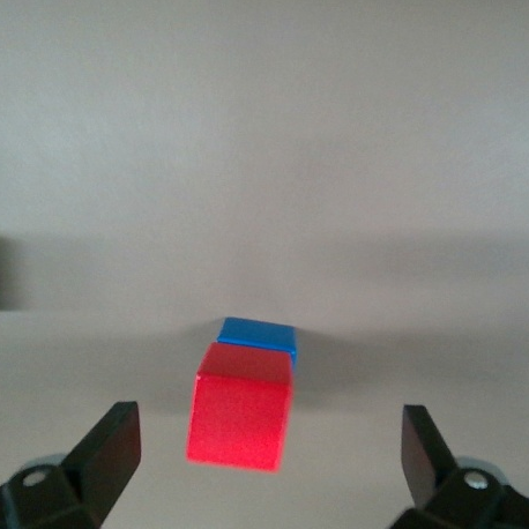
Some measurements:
Q: Jaw opening for the red block at (241,399)?
A: 5.0 cm
Q: Which one is farther, camera-wise: the small blue solid cube at (237,332) or the red block at (241,399)?
A: The small blue solid cube
